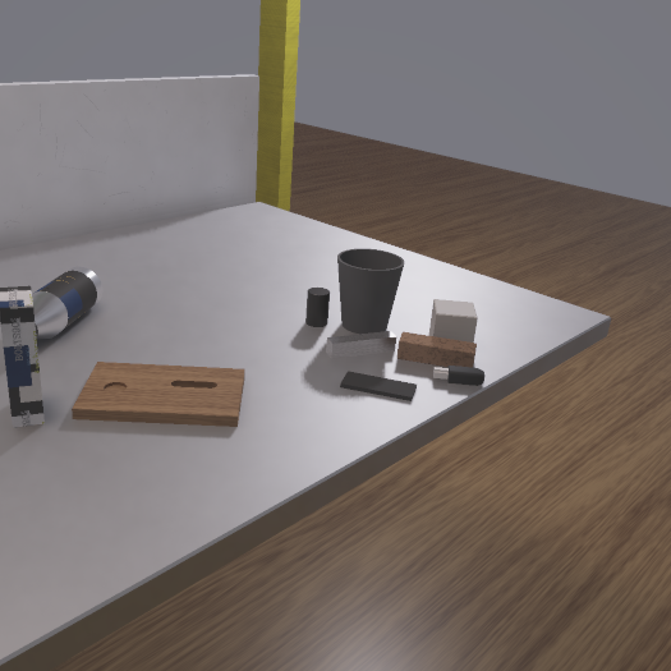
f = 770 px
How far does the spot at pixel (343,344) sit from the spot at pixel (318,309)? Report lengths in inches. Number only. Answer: 3.3
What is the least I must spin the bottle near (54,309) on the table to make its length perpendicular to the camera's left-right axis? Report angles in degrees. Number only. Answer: 8
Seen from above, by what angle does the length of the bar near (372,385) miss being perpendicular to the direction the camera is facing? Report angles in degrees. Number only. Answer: 15
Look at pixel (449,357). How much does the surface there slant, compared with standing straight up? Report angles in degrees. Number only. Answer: 1
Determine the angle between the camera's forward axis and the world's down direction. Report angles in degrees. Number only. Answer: 66
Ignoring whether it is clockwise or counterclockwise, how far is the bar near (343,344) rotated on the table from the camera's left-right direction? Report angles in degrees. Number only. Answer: 23
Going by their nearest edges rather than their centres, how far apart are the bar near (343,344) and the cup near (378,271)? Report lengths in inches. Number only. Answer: 1.1
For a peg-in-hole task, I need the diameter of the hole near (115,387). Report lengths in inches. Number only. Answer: 0.8
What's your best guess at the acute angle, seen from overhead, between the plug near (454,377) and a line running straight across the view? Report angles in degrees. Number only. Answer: 3
